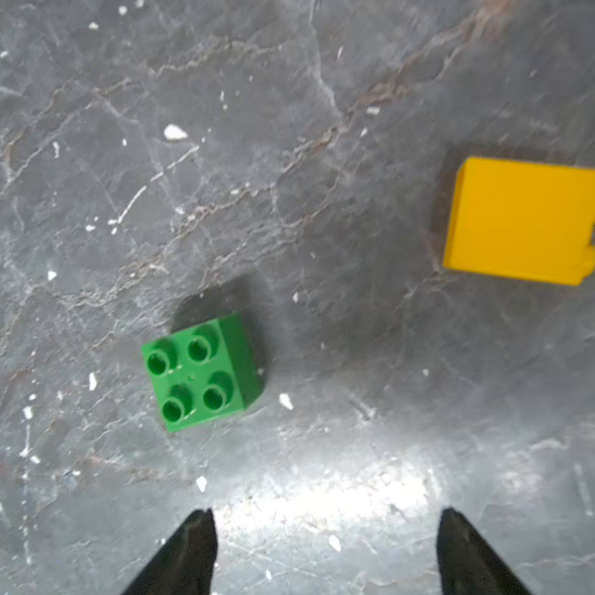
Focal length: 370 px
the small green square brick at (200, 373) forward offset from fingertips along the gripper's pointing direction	1.7 inches
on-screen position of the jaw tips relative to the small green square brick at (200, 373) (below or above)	below
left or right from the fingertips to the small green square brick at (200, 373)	left
